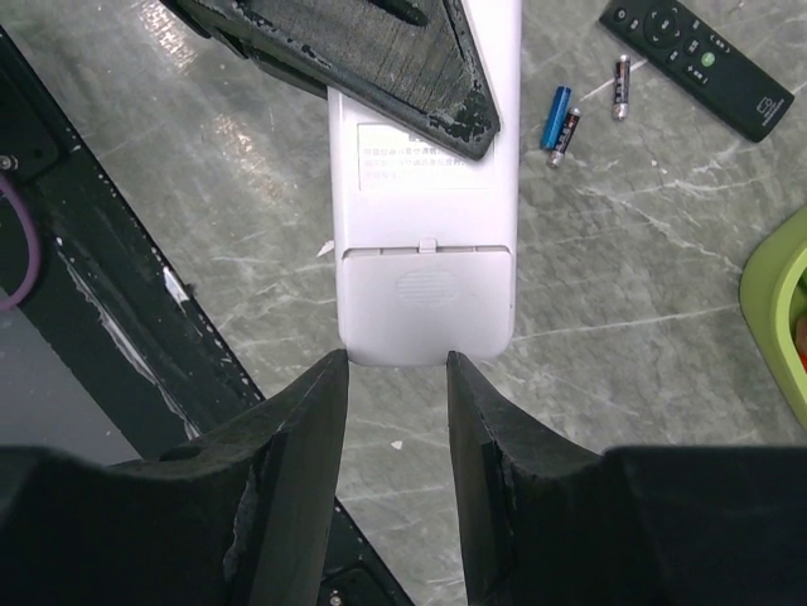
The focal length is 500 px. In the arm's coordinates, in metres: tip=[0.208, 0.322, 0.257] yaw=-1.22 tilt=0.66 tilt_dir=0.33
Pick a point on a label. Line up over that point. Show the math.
Label: at (396, 160)
Going straight down, the gripper lands at: (395, 360)
Error right in the image ~ 0.001 m
Error up in the image ~ 0.058 m
Image right, in the arm's axes = (cos(yaw), sin(yaw)) = (cos(-1.22), sin(-1.22)) = (0.344, -0.939)
Image up, in the arm's axes = (-sin(yaw), cos(yaw)) = (0.939, 0.344)
Move = error right * image right + error up * image up = 0.001 * (0.344, -0.939) + 0.058 * (0.939, 0.344) = (0.055, 0.019) m
New position = tip + move = (0.208, 0.322) + (0.055, 0.019) = (0.263, 0.341) m
Length of the move = sqrt(0.055**2 + 0.019**2) = 0.058 m
Lined up before moving (within 0.02 m)? 0.058 >= 0.02, so no
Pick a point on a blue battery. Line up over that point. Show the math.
Blue battery: at (556, 119)
Going straight down, the gripper lands at: (395, 360)
Error right in the image ~ 0.111 m
Error up in the image ~ 0.101 m
Image right, in the arm's axes = (cos(yaw), sin(yaw)) = (cos(-1.22), sin(-1.22)) = (0.344, -0.939)
Image up, in the arm's axes = (-sin(yaw), cos(yaw)) = (0.939, 0.344)
Move = error right * image right + error up * image up = 0.111 * (0.344, -0.939) + 0.101 * (0.939, 0.344) = (0.133, -0.069) m
New position = tip + move = (0.208, 0.322) + (0.133, -0.069) = (0.341, 0.253) m
Length of the move = sqrt(0.133**2 + (-0.069)**2) = 0.150 m
Lined up before moving (within 0.02 m)? 0.150 >= 0.02, so no
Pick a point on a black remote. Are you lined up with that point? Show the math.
Black remote: at (660, 28)
Going straight down, the gripper lands at: (395, 360)
Error right in the image ~ 0.178 m
Error up in the image ~ 0.161 m
Image right, in the arm's axes = (cos(yaw), sin(yaw)) = (cos(-1.22), sin(-1.22)) = (0.344, -0.939)
Image up, in the arm's axes = (-sin(yaw), cos(yaw)) = (0.939, 0.344)
Move = error right * image right + error up * image up = 0.178 * (0.344, -0.939) + 0.161 * (0.939, 0.344) = (0.212, -0.112) m
New position = tip + move = (0.208, 0.322) + (0.212, -0.112) = (0.420, 0.210) m
Length of the move = sqrt(0.212**2 + (-0.112)**2) = 0.240 m
Lined up (within 0.02 m)? 0.240 >= 0.02, so no
